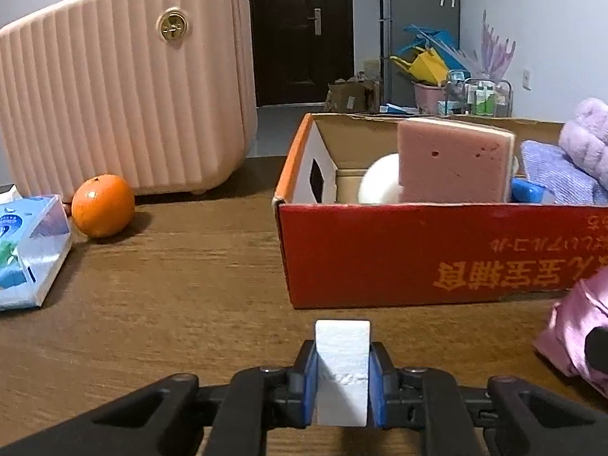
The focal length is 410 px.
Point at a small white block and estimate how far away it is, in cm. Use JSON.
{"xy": [342, 339], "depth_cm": 14.5}
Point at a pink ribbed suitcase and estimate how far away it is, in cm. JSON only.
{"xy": [130, 80], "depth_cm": 32.0}
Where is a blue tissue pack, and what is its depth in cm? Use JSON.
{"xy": [0, 256], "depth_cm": 21.5}
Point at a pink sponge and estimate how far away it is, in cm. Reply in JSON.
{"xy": [447, 161], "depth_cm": 23.5}
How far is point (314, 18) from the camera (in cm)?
393.9
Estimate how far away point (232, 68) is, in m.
0.350
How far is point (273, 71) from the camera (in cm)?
426.7
